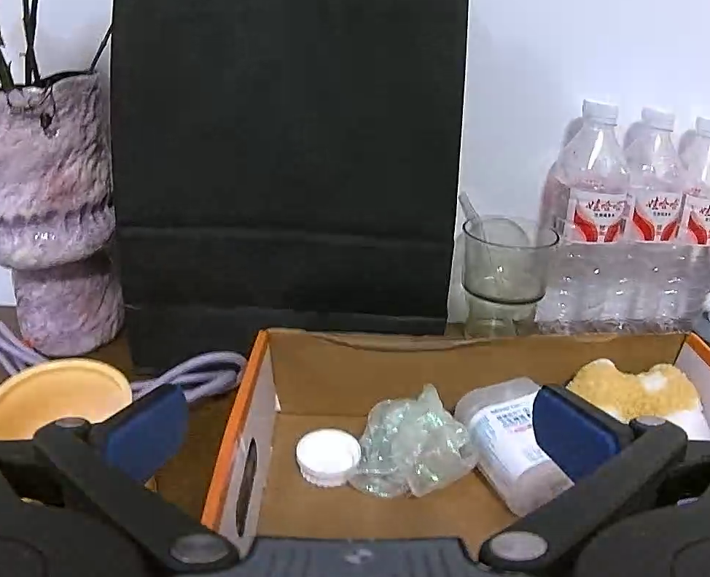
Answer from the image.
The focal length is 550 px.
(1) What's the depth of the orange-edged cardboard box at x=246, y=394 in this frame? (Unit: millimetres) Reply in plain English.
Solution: Around 298mm.
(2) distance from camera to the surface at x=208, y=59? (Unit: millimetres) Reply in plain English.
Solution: I'd say 338mm.
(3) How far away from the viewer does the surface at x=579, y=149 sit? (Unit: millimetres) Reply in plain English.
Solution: It's 438mm away.
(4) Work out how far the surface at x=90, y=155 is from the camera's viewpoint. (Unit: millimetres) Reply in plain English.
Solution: Close to 391mm.
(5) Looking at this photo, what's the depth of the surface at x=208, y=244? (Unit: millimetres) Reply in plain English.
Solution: About 390mm.
